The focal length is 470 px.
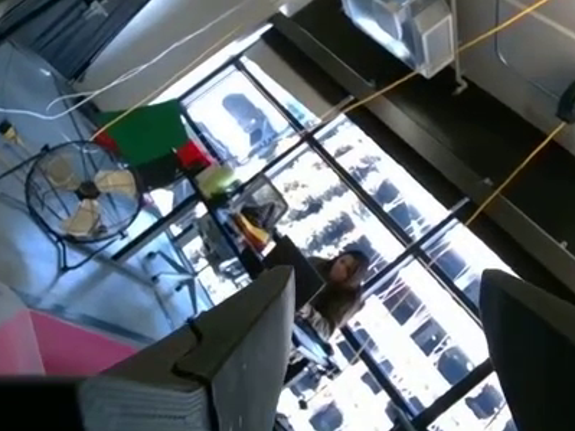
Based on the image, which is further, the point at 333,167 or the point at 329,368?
the point at 333,167

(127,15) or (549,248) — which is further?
(127,15)

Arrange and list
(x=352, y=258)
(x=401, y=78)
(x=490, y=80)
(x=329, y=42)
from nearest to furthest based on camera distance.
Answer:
(x=352, y=258)
(x=490, y=80)
(x=401, y=78)
(x=329, y=42)

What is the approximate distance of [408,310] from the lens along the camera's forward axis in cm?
357.1

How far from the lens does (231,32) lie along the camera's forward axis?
5.096 meters

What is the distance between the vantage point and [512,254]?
11.328 ft

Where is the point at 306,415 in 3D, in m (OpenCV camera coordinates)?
(0.147, 1.479, 3.470)

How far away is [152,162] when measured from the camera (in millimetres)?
4807

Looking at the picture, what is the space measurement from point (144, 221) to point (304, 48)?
8.327ft

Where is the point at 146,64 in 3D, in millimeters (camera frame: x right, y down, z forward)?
(-1436, -1561, 4963)

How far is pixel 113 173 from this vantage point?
2.673 metres

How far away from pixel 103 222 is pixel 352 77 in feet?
9.777

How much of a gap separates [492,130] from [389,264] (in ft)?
4.898

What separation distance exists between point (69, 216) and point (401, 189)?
2.615 m

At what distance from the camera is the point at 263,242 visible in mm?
2853

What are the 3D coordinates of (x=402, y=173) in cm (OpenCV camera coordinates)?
(105.0, -37.9, 414.0)

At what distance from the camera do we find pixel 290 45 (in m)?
5.270

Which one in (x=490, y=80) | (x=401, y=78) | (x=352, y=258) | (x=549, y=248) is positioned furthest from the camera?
(x=401, y=78)

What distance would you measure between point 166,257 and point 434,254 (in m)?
2.211

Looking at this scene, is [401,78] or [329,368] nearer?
[329,368]

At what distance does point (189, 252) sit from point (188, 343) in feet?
14.818

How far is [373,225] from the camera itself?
3990 millimetres

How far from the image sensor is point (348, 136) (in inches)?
178.24
